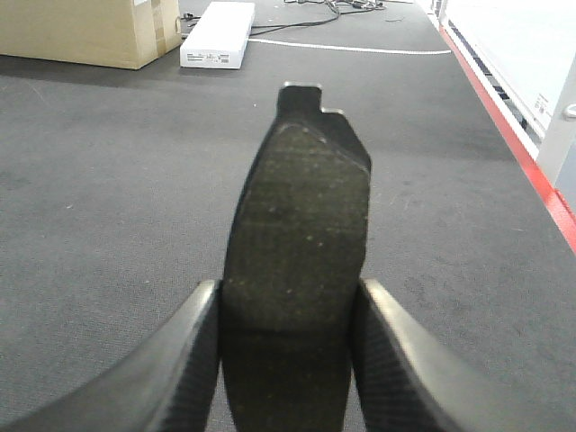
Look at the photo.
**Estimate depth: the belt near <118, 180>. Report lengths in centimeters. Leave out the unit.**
61.5

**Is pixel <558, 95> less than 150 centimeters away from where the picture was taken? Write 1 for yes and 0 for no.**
1

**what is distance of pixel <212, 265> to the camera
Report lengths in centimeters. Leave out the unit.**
47.7

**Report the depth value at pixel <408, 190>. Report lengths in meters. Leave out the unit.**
0.624

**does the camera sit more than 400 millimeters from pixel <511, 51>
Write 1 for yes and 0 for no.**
1

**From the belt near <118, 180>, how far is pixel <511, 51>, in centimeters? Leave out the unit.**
83.9

